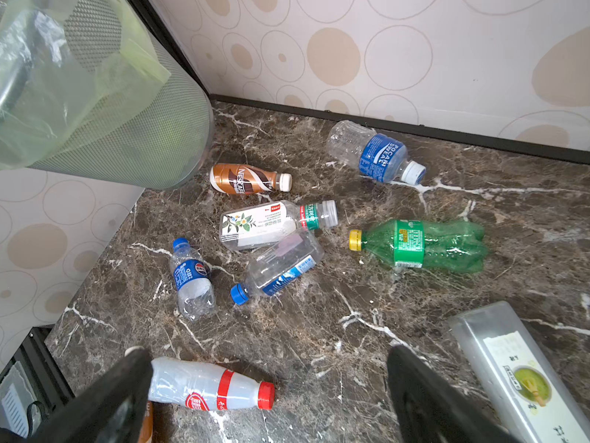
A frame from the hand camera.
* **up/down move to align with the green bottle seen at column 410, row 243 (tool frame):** down: 84 millimetres
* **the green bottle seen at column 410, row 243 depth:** 321 millimetres
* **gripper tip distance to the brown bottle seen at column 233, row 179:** 413 millimetres
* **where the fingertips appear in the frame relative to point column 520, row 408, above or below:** above
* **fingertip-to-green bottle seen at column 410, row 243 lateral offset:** right: 186 millimetres
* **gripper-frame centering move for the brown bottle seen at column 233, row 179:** left: 63 millimetres; down: 65 millimetres
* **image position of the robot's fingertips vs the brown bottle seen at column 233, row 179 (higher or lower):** lower
